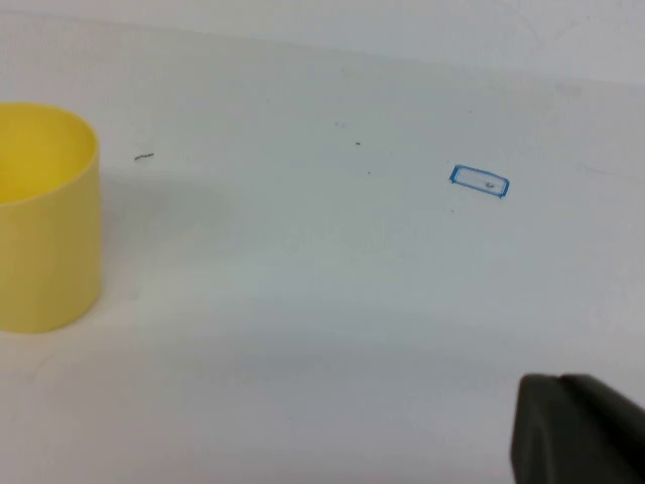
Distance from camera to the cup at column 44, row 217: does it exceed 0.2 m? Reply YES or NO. YES
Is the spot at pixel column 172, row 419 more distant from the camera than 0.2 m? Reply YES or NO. YES
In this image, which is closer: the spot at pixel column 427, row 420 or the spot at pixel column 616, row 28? spot at pixel column 427, row 420
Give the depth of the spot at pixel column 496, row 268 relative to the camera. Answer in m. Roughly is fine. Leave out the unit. 0.36
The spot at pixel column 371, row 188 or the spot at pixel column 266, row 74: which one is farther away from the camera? spot at pixel column 266, row 74
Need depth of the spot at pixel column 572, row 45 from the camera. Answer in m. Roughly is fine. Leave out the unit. 0.53
